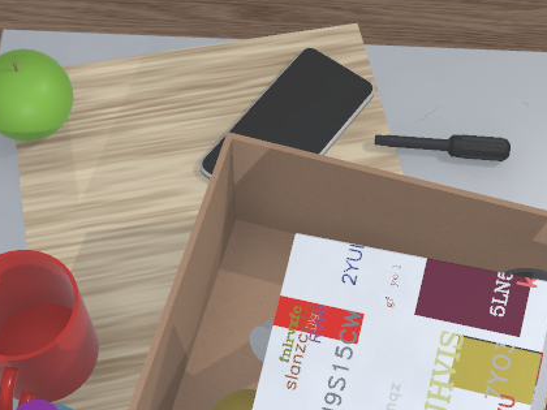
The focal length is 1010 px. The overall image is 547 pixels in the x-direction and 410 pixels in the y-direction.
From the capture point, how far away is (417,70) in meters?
0.870

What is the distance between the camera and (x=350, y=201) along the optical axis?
28.38 inches

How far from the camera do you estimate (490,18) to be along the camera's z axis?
1.671 metres

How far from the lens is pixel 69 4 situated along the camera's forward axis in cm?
167.4

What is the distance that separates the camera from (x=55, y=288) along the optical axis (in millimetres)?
730

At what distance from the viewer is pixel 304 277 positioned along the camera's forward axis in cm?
58.2

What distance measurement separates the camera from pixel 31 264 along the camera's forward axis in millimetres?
700

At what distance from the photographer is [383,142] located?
820 mm

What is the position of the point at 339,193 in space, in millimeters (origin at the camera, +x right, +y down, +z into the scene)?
(47, -8, 716)

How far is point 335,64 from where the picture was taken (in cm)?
86.2
